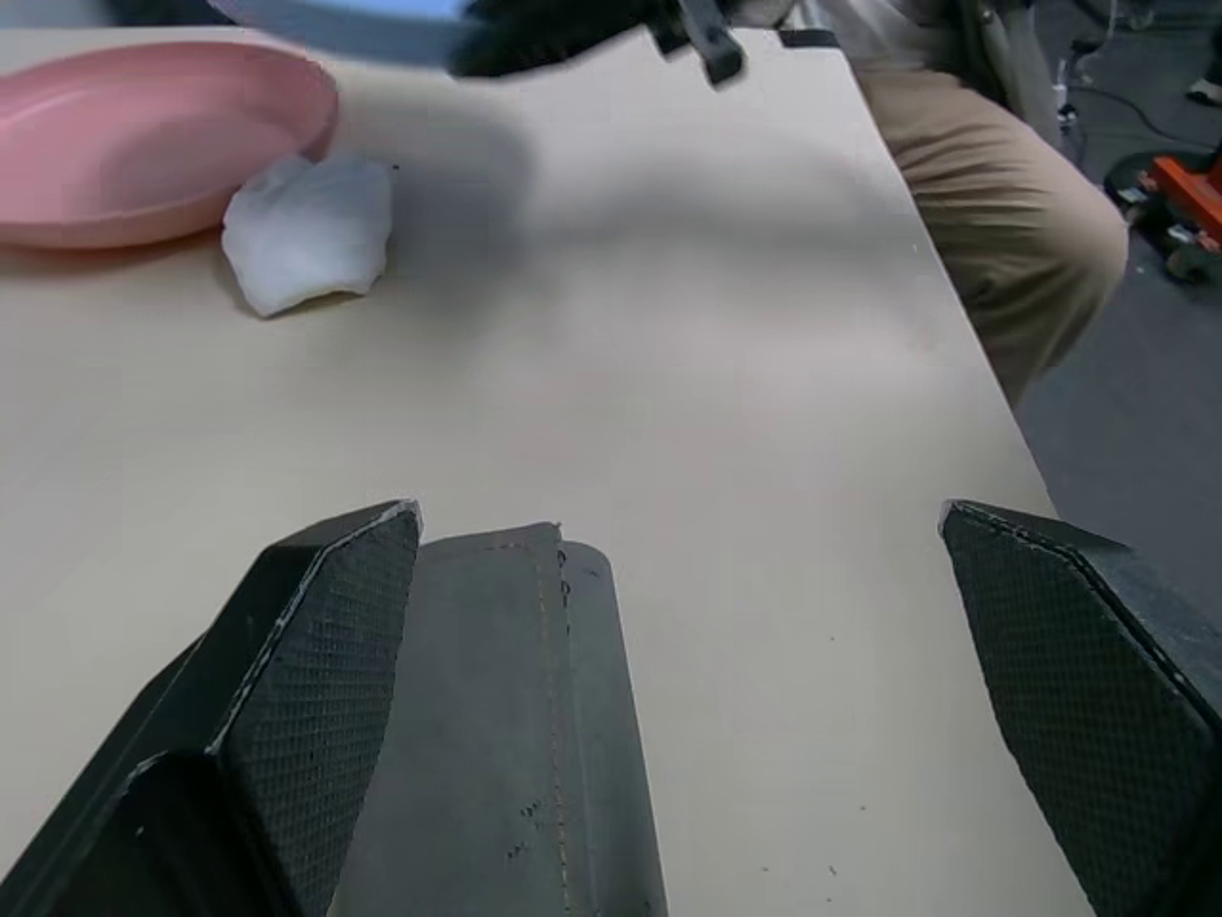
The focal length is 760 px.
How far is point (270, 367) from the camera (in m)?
0.28
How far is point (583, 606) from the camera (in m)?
0.17
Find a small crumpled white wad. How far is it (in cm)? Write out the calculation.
Pixel: (310, 230)
Edge pixels: (222, 236), (388, 236)
Apparent span = 388 - 222 = 166 px
Actual span ≈ 6.8 cm
Distance = focal length × actual span / apparent span = 760 × 6.8 / 166 = 31.1 cm
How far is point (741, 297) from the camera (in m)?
0.31
